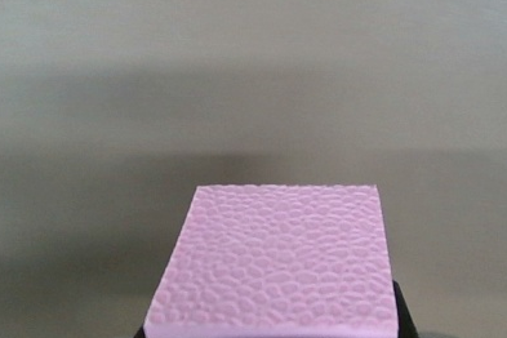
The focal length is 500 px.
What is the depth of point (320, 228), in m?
0.140
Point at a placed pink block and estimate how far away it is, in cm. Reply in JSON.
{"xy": [270, 327], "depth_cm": 10.9}
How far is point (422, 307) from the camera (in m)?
0.288
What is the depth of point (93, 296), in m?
0.298
